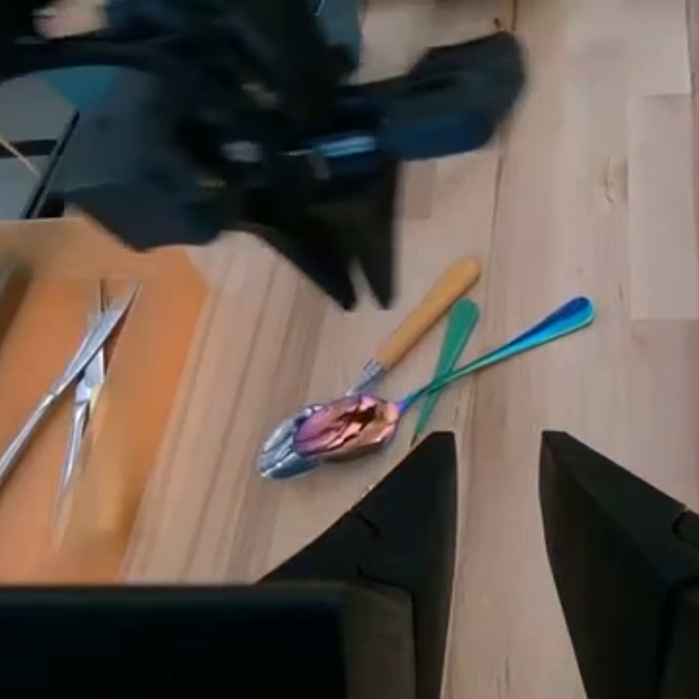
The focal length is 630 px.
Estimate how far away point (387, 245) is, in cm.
26.2
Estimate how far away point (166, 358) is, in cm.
43.2
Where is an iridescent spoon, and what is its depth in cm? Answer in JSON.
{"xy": [348, 428], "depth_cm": 37.3}
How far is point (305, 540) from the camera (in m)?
0.37
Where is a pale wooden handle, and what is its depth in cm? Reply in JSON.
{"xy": [461, 274], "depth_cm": 42.8}
